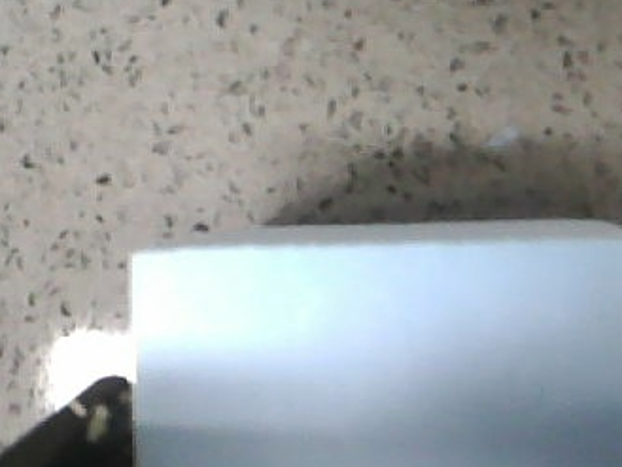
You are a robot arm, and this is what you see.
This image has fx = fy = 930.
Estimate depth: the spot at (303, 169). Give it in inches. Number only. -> 6.4
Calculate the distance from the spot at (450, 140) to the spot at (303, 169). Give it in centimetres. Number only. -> 2.6
